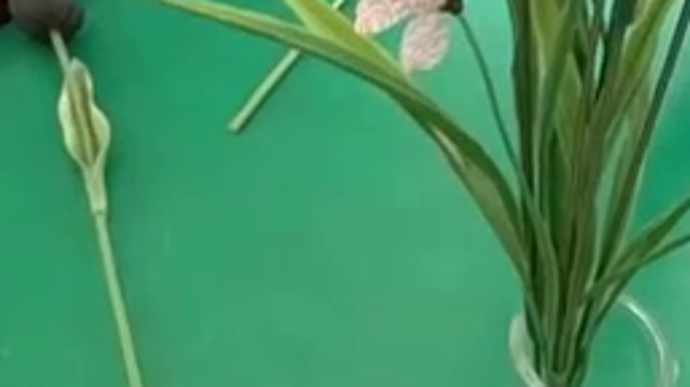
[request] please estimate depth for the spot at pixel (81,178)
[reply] ~435mm
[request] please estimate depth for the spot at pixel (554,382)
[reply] ~227mm
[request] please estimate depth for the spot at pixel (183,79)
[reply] ~488mm
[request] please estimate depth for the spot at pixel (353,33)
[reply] ~185mm
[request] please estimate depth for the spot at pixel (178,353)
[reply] ~375mm
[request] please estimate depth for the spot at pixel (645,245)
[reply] ~203mm
